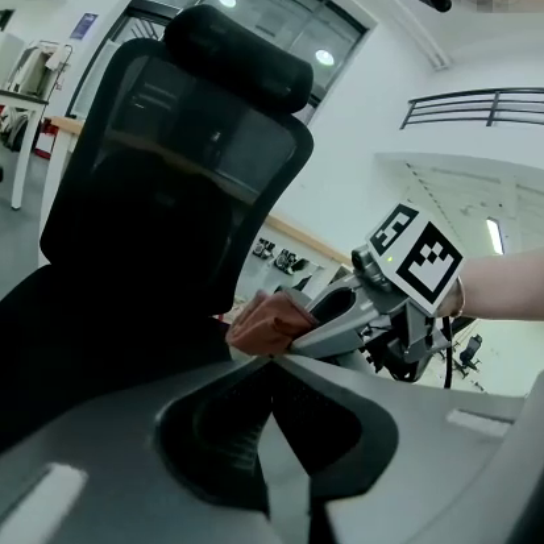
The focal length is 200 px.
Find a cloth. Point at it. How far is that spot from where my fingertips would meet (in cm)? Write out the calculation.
Where the fingertips would meet: at (284, 352), depth ≈ 11.0 cm
Cloth: at (269, 320), depth ≈ 20.0 cm
Forward = object depth - fingertip depth = 20.0 - 11.0 = 9.0 cm
Right of the fingertips ≈ -1.0 cm
Down from the fingertips ≈ 0.8 cm
Straight-line distance = √(forward² + right² + down²) = √(9.0² + (-1.0)² + 0.8²) = 9.1 cm
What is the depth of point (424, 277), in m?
0.139
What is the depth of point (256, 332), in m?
0.204
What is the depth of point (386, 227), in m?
0.184
